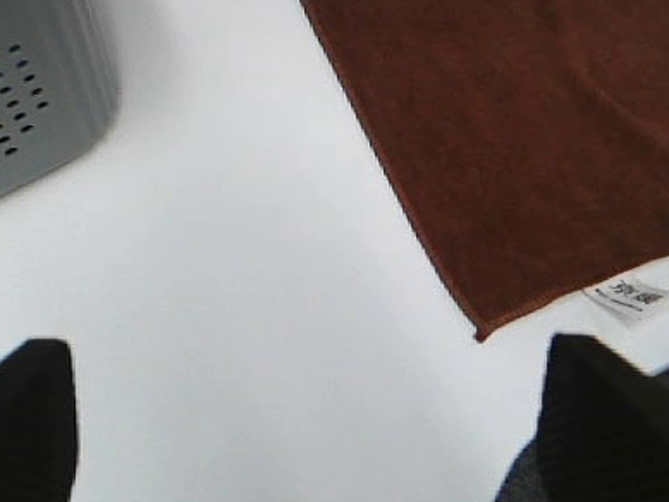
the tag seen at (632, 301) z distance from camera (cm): 38
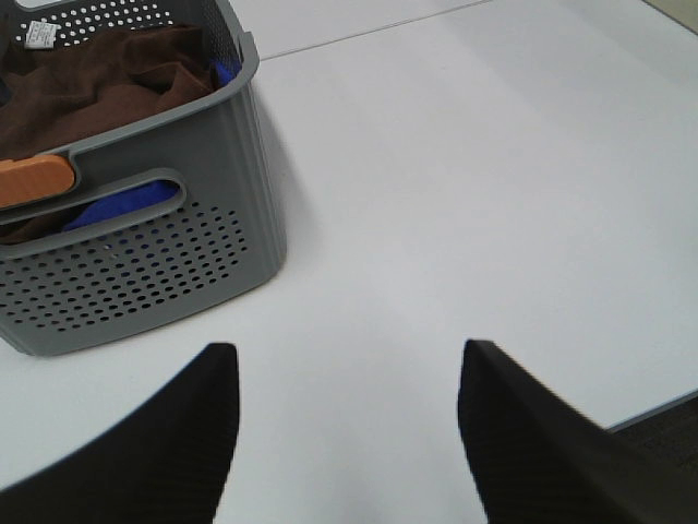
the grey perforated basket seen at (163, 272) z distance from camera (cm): 39
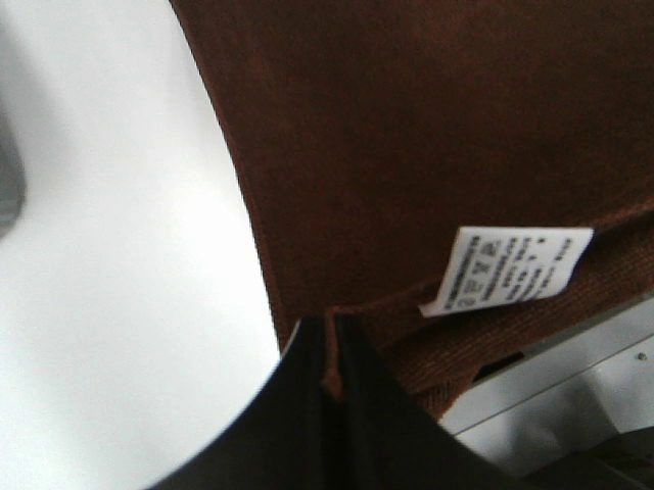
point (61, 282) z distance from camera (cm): 33
